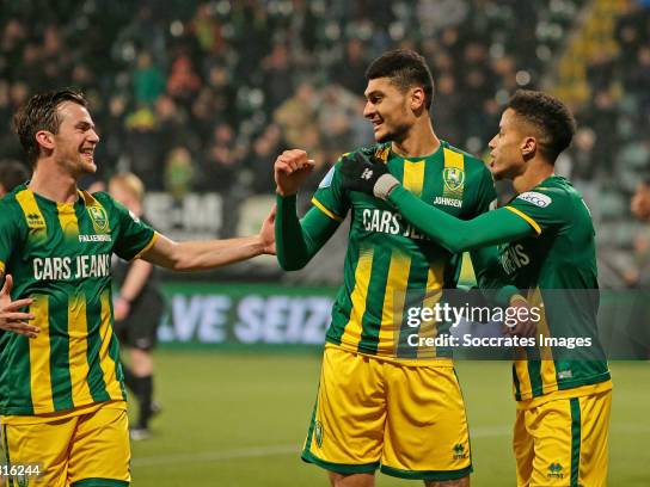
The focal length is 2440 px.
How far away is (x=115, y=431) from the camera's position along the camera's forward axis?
32.4 ft

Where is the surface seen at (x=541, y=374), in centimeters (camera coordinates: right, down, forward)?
(88, 53, 992)

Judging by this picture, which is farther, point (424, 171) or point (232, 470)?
point (232, 470)

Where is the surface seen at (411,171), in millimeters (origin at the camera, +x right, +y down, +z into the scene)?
(384, -320, 10820)

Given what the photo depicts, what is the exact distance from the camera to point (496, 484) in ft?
54.9

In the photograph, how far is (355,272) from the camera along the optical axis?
428 inches

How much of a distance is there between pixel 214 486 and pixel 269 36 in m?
23.5

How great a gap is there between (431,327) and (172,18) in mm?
29698

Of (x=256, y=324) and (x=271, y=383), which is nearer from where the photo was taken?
(x=271, y=383)

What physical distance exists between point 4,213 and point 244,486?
7139 millimetres

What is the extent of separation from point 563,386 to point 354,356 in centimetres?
125

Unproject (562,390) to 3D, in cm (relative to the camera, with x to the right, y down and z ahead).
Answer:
(95, 59, 982)

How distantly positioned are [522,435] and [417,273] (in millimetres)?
930

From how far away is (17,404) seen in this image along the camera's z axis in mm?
9775

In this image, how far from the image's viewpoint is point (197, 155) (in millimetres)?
36377

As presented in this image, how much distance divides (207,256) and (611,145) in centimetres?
2388

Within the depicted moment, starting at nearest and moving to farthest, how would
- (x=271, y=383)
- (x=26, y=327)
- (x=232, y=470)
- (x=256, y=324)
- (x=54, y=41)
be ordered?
(x=26, y=327)
(x=232, y=470)
(x=271, y=383)
(x=256, y=324)
(x=54, y=41)

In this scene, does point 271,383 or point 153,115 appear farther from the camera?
point 153,115

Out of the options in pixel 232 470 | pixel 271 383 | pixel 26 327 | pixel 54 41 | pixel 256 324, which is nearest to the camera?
pixel 26 327

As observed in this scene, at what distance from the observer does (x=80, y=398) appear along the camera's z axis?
9.84m

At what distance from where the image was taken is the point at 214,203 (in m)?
32.6

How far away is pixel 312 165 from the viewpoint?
10.1 meters

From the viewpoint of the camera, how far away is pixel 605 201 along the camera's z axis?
31.3m
